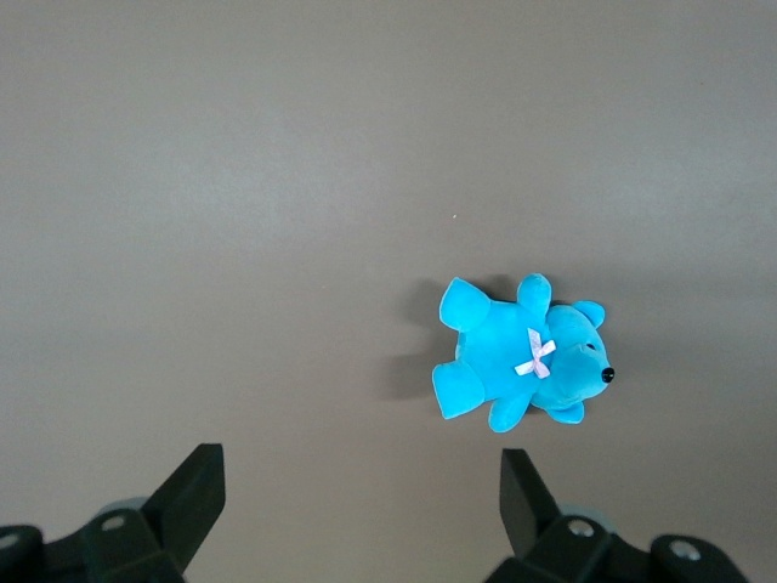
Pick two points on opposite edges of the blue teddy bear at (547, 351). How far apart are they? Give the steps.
Actual span: about 16.4 cm
Edge pixels: (456, 356), (605, 349)
Span in pixels = sqrt((605 - 456)^2 + (356 - 349)^2) = 149 px
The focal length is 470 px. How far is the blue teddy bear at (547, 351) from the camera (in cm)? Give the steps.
Distance from the camera = focal length * actual span / span in pixels = 470 * 16.4 / 149 = 51.7 cm
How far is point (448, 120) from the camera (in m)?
0.517
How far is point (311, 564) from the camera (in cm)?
61.3
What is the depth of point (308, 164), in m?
0.529
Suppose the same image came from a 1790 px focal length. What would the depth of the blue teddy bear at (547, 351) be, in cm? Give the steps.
Distance from the camera = focal length * actual span / span in pixels = 1790 * 16.4 / 149 = 197.0 cm
